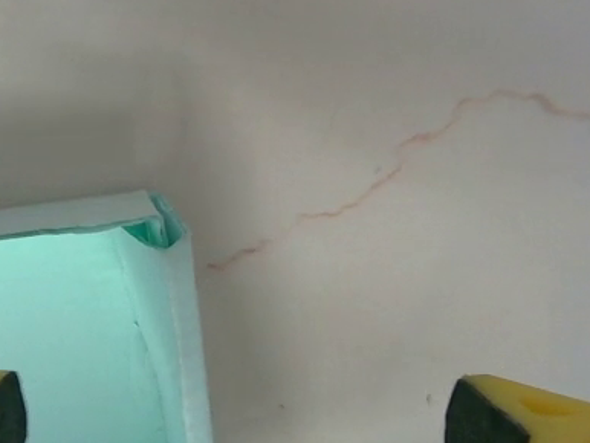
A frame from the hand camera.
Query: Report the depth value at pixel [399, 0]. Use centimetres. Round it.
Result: about 16cm
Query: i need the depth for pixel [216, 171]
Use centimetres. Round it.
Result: about 16cm
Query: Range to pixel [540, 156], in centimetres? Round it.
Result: about 19cm
